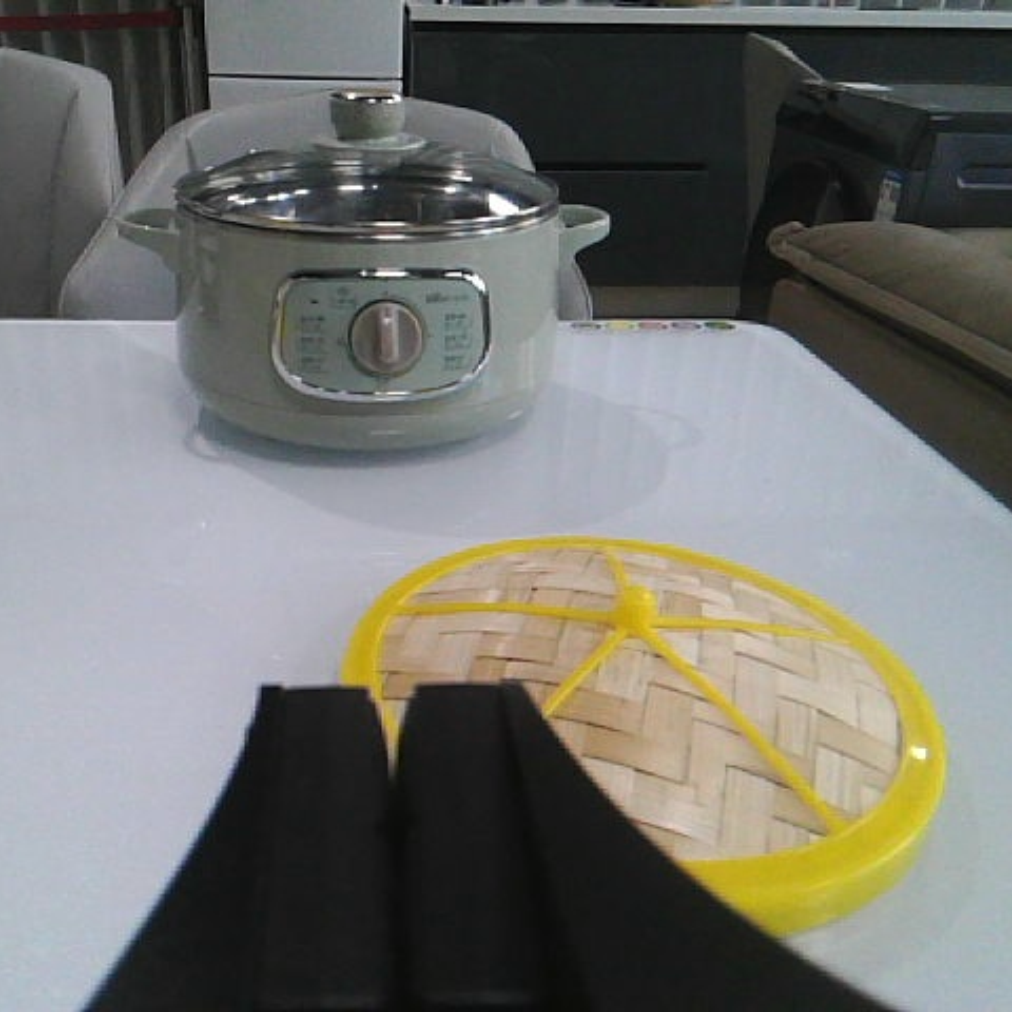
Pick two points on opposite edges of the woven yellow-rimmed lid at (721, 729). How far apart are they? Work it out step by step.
Actual size ≈ 21.8 cm
Endpoints: (407, 575), (926, 829)
Apparent size = √((926 - 407)² + (829 - 575)²) = 578 px
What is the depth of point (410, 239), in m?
0.554
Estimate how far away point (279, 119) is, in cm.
100.7
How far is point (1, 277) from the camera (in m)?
1.465
